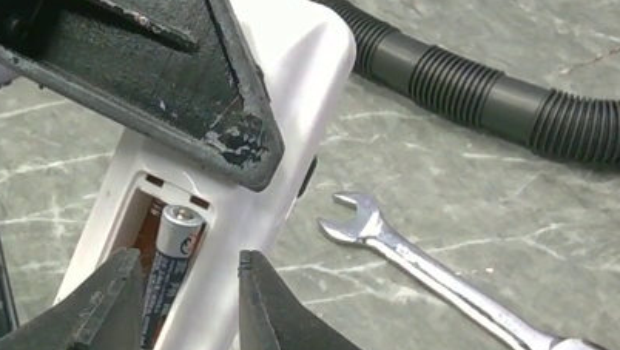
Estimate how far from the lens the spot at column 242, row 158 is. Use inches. I'd estimate 6.0 in.
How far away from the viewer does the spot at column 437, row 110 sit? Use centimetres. About 56.1 cm.
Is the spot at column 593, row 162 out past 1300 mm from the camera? no
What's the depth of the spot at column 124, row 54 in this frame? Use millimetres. It's 158 mm away.
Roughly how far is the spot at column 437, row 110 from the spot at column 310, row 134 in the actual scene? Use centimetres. The distance is about 41.1 cm.
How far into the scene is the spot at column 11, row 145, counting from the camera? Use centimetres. The spot at column 11, row 145 sits about 59.6 cm away.
